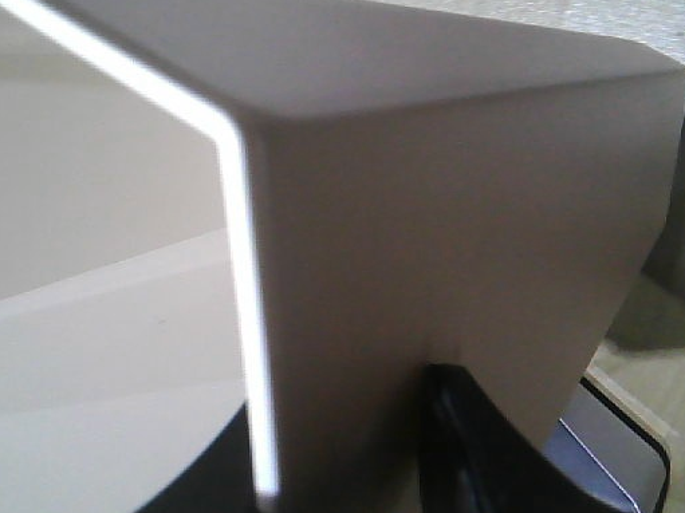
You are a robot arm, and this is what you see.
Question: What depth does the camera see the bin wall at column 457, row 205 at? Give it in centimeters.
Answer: Approximately 10.8 cm.

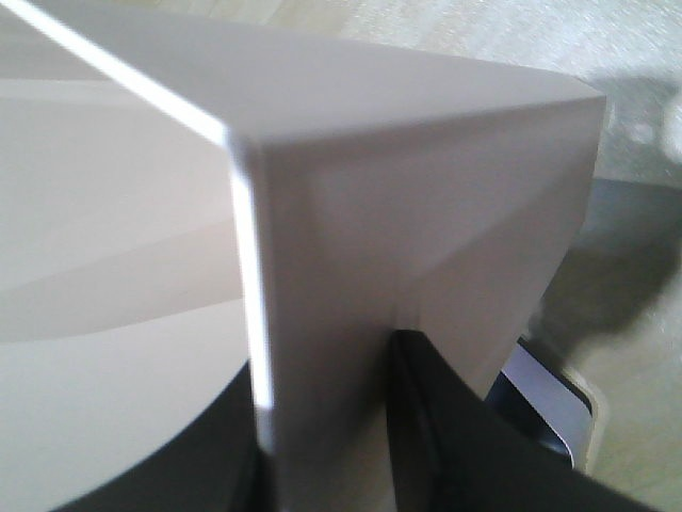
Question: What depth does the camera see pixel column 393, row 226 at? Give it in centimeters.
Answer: Approximately 9.1 cm.

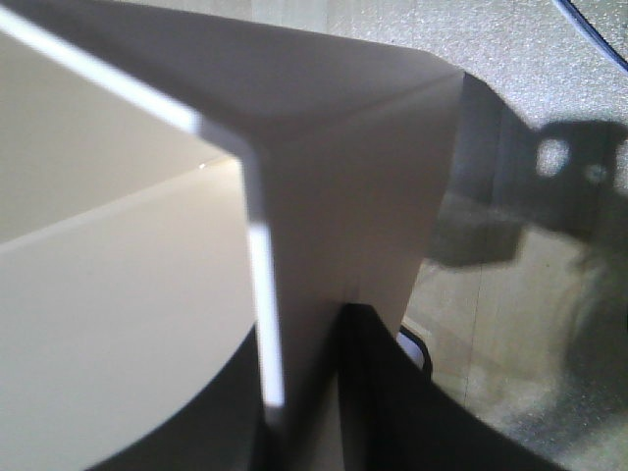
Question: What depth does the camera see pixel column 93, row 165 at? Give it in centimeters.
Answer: Approximately 37.2 cm.

